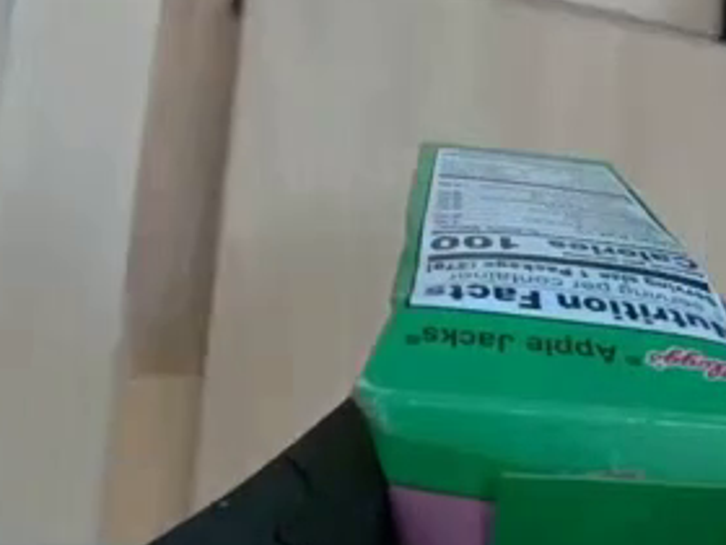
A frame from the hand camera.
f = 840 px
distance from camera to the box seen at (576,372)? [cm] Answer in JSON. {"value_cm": 7.3}
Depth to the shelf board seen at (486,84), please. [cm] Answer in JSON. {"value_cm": 27.0}
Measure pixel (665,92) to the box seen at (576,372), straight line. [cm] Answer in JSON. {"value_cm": 24.1}
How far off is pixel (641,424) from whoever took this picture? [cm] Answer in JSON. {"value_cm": 6.7}
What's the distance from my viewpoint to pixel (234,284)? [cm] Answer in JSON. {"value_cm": 25.3}
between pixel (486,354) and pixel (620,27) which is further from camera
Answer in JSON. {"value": "pixel (620,27)"}
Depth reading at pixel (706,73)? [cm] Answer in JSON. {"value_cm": 28.9}
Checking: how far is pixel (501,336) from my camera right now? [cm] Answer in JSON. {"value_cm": 7.9}
